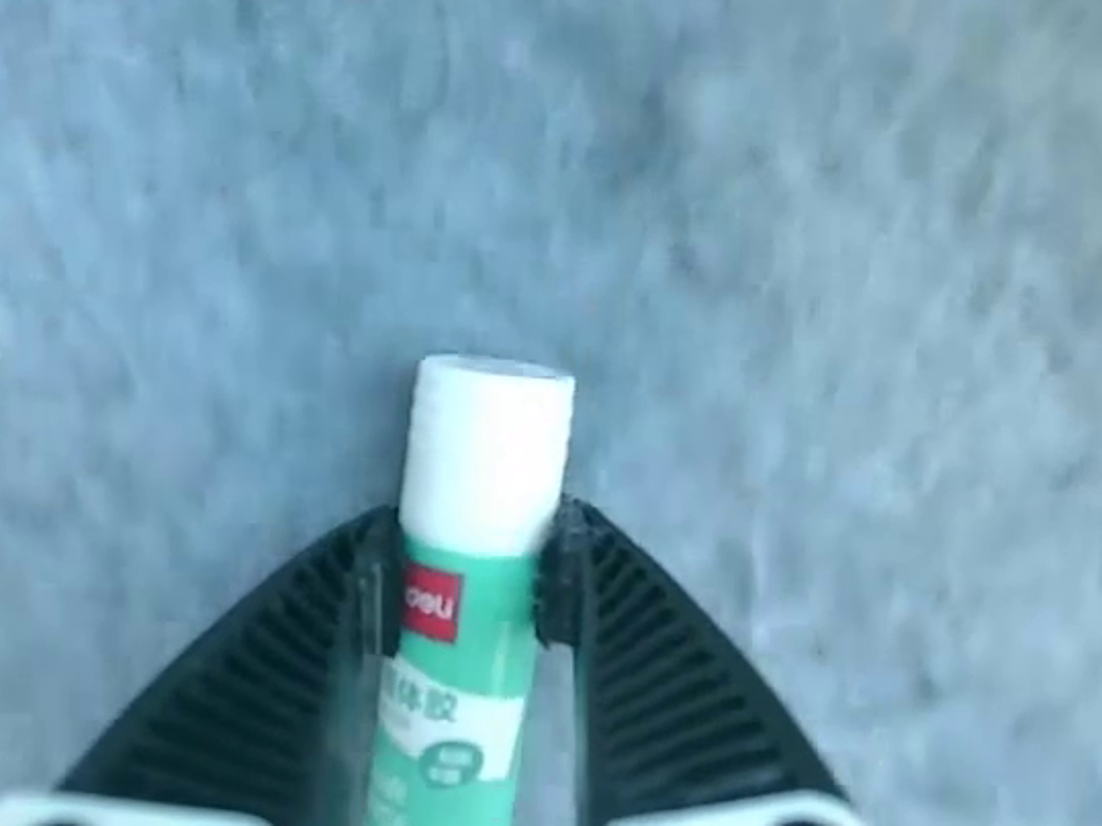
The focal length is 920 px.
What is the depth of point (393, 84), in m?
0.11
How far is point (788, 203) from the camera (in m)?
0.12
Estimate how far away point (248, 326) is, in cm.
12.0
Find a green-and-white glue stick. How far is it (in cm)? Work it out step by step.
Location: (487, 432)
Endpoints: (405, 601), (531, 617)
Size in the image = √((531 − 405)² + (617 − 601)²) = 127 px
Real size ≈ 1.6 cm
Distance from the camera = focal length × real size ÷ size in the image = 920 × 1.6 ÷ 127 = 11.6 cm
